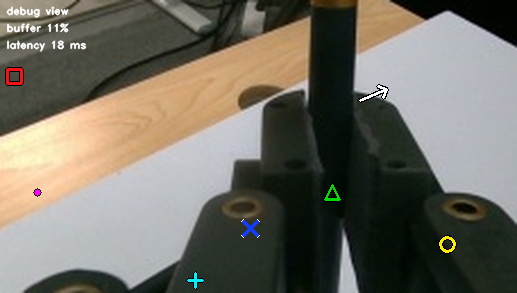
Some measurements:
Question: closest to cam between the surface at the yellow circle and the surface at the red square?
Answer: surface at the yellow circle

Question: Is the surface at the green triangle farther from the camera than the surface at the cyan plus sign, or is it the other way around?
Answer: surface at the green triangle

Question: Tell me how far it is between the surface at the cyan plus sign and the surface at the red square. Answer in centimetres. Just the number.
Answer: 157.4

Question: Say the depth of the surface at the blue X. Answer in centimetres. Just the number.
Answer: 7.4

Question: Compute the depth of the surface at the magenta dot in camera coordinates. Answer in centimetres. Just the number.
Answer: 34.0

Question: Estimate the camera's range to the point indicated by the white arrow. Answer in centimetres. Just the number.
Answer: 42.1

